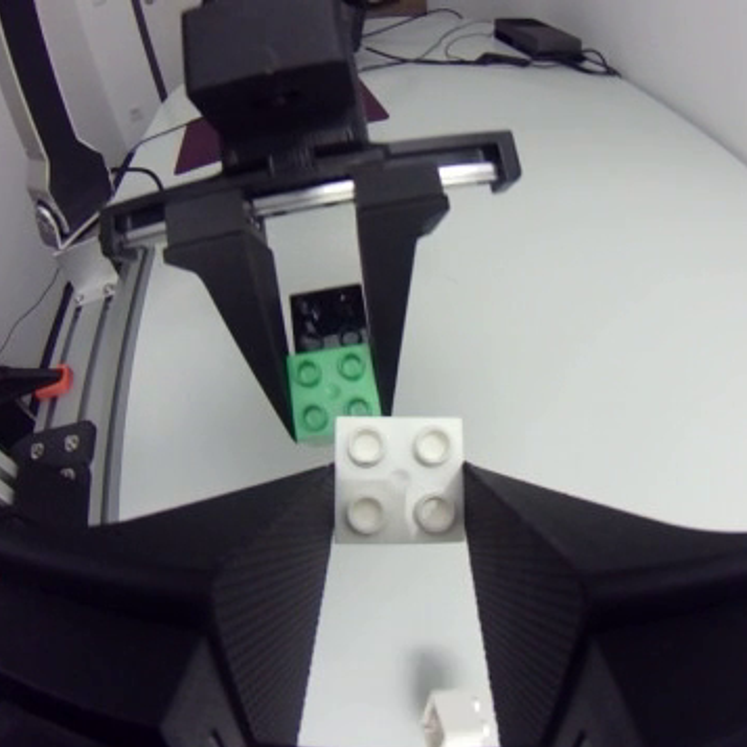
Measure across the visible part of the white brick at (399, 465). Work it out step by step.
Real size: about 3.1 cm
Opposite edges: (399, 417), (399, 542)
Size in the image = 542 - 417 = 125 px
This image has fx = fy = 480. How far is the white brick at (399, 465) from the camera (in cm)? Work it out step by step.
Depth = focal length * real size / size in the image = 480 * 3.1 / 125 = 11.9 cm
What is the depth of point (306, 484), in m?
0.093
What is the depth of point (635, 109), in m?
0.697
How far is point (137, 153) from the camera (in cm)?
74.8
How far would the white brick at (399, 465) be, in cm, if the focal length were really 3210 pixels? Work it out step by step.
Depth = focal length * real size / size in the image = 3210 * 3.1 / 125 = 79.6 cm
